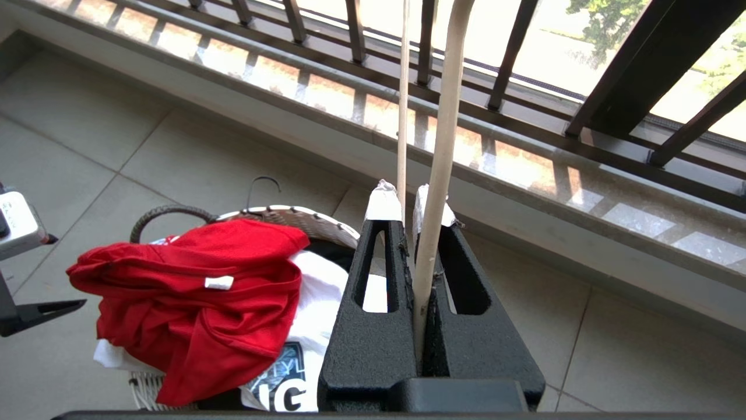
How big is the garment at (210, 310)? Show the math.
True size ≈ 24.6 cm
Edges: (98, 334), (298, 293)
Size in pixels = sqrt((298 - 98)^2 + (334 - 293)^2) = 204 px
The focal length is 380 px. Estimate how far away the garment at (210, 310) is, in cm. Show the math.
Distance from the camera = focal length * true size / size in pixels = 380 * 24.6 / 204 = 45.8 cm
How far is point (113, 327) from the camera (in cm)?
44.3
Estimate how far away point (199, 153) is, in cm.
101.0
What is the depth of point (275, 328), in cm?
46.2
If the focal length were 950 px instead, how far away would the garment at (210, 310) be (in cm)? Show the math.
Distance from the camera = focal length * true size / size in pixels = 950 * 24.6 / 204 = 114.6 cm
